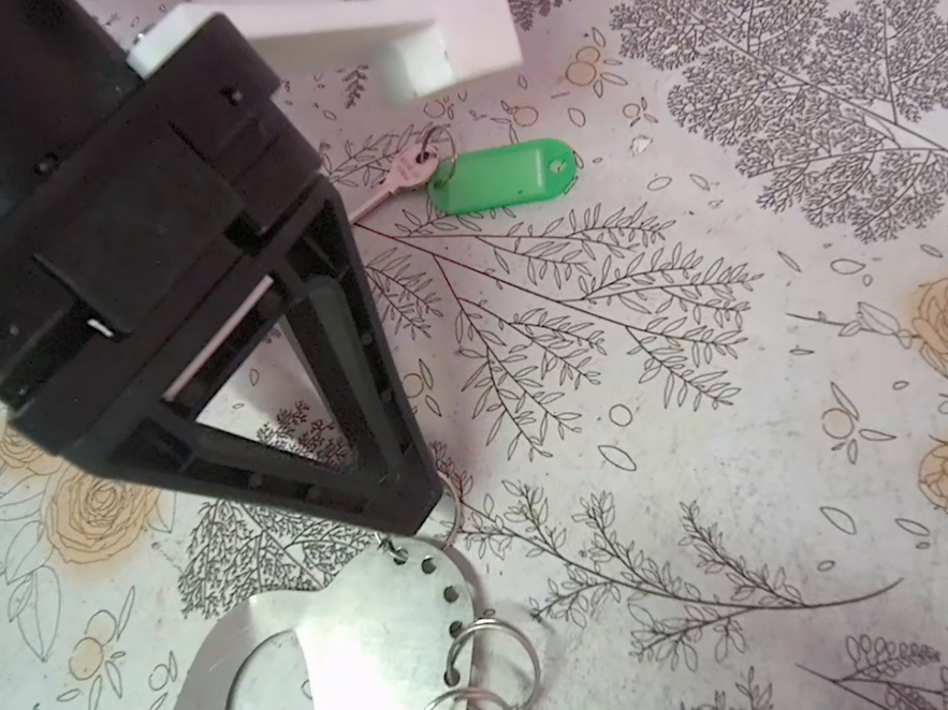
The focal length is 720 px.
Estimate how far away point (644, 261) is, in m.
0.21
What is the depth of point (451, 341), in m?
0.22
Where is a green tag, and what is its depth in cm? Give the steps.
Position in the image: (524, 173)
Edges: (429, 190), (576, 164)
Size in pixels = sqrt((576 - 429)**2 + (190 - 164)**2) = 149 px
Real size ~ 4.9 cm
Distance = focal length * real size / size in pixels = 720 * 4.9 / 149 = 23.7 cm
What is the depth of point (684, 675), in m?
0.17
